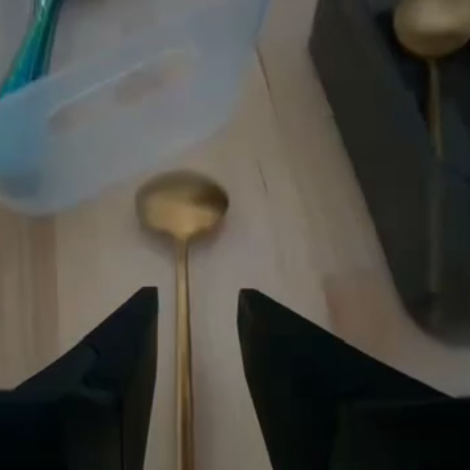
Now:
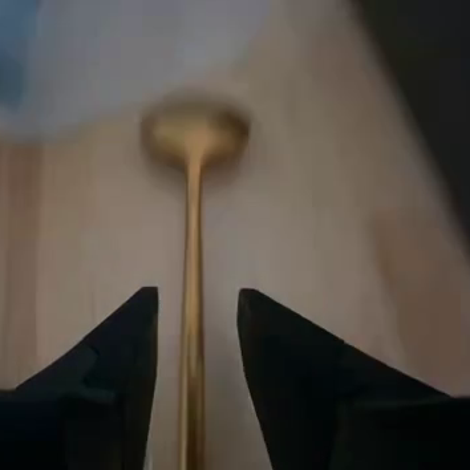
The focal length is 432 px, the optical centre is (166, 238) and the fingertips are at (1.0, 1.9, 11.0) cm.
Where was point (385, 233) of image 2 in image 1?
[336, 291]
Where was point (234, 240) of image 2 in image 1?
[215, 297]
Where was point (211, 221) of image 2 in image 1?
[196, 281]
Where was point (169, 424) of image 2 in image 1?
[165, 446]
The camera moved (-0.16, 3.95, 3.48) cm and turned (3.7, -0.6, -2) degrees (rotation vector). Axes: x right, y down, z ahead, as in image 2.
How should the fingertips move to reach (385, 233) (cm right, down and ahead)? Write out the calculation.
Same point in image 1: (336, 291)
Lens distortion: small
Corrected for the turn = (336, 291) rotated by (-3.7, 0.6, 2) degrees = (341, 326)
Disparity in y = 326 - 233 = 93 px
Pixels from centre = 326 - 238 = 88 px
Depth = (focal length * move down - pixels from centre * move ahead) / disparity = (432 * 3.95 - 88 * 3.48) / 93 = (1706.4 - 306.24) / 93 = 1400.16 / 93 = 15.1 cm
Right of the camera = (x - centre x) * depth / focal length = (385 - 166) * 15.1 / 432 = 7.7 cm
Down from the camera = (y - centre y) * depth / focal length = (233 - 238) * 15.1 / 432 = -0.2 cm
From the fingertips = (right, down, depth) - fingertips = (7.7, -0.2, 15.1) - (1.0, 1.9, 11.0) = (6.7, -2.1, 4.1) cm
If I closed now, would that point be between the fingertips? no
